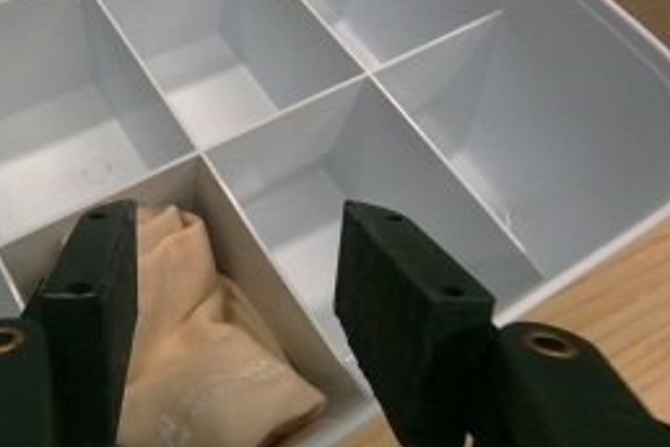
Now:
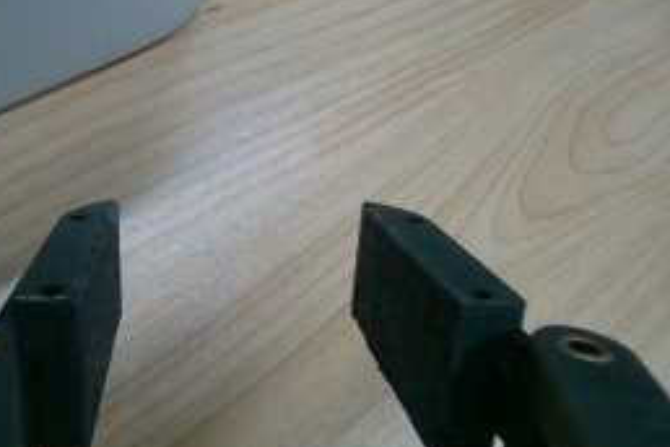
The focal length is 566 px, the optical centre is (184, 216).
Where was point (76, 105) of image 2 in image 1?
hidden
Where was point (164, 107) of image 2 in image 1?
hidden
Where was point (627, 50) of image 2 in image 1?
out of view
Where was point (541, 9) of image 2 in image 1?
out of view
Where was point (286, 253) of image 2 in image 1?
out of view
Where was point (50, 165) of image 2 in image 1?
hidden
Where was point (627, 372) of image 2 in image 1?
on the gripper
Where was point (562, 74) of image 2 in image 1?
out of view
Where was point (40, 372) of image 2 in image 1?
on the gripper
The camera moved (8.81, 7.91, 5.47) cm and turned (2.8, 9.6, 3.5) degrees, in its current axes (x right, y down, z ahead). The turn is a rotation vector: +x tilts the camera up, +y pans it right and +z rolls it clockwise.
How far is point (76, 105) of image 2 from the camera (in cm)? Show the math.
Same point in image 1: hidden, so can't triangulate
Depth by eye ≈ 15.3 cm
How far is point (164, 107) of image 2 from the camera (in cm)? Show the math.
Same point in image 1: hidden, so can't triangulate
Depth by eye ≈ 15.8 cm
